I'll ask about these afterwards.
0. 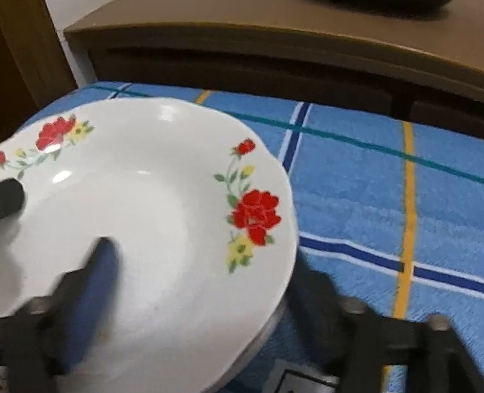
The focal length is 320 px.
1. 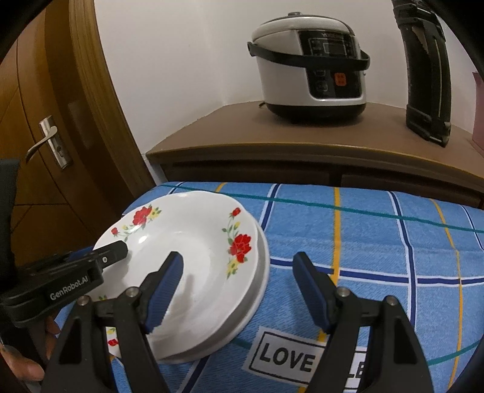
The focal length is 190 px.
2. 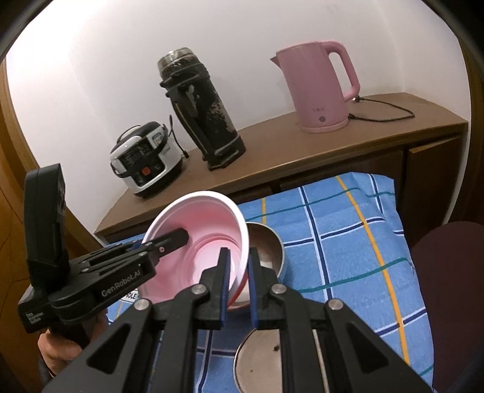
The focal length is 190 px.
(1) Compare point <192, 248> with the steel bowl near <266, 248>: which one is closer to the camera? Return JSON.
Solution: {"answer": "point <192, 248>"}
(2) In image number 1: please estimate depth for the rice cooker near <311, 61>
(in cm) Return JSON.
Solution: {"answer_cm": 18.9}
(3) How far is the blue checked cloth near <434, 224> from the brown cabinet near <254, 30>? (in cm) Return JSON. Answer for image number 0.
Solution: {"answer_cm": 19.7}
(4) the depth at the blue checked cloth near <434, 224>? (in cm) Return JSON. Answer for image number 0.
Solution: {"answer_cm": 15.1}
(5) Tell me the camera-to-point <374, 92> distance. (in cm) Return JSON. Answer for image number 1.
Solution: {"answer_cm": 37.2}
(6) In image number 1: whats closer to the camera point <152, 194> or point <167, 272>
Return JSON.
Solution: {"answer": "point <167, 272>"}
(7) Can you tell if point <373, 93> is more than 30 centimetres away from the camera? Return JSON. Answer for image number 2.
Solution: {"answer": true}
